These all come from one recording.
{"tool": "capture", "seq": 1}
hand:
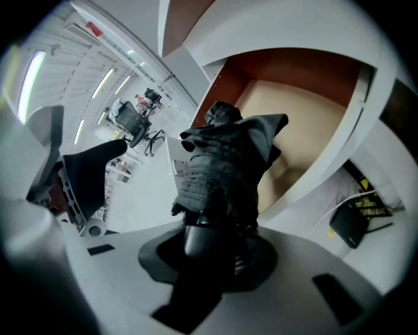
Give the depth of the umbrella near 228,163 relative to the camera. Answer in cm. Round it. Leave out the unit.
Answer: 9
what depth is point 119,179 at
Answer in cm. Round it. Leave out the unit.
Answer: 201
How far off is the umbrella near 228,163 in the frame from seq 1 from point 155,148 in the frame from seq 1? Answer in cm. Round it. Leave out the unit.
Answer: 209
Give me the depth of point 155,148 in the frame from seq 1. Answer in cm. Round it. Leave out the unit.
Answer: 181
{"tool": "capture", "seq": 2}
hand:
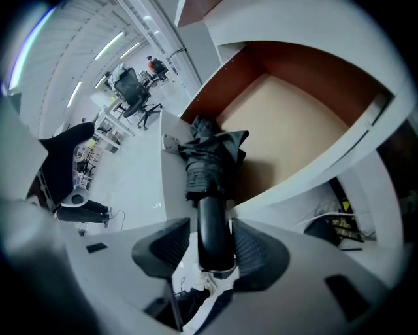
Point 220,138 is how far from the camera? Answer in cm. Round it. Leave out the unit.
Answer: 15
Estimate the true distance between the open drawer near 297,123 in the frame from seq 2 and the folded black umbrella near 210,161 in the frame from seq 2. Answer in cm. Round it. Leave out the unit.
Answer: 18
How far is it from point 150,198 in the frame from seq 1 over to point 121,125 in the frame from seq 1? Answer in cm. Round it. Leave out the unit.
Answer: 146
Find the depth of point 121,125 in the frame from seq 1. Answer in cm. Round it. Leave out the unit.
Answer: 138
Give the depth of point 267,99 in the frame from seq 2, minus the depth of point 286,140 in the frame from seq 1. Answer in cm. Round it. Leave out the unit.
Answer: 3
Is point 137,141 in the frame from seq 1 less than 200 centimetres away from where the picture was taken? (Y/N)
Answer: Y
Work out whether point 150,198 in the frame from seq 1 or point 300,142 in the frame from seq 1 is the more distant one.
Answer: point 150,198 in the frame from seq 1
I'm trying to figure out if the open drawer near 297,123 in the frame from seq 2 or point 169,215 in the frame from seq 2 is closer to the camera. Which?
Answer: point 169,215 in the frame from seq 2
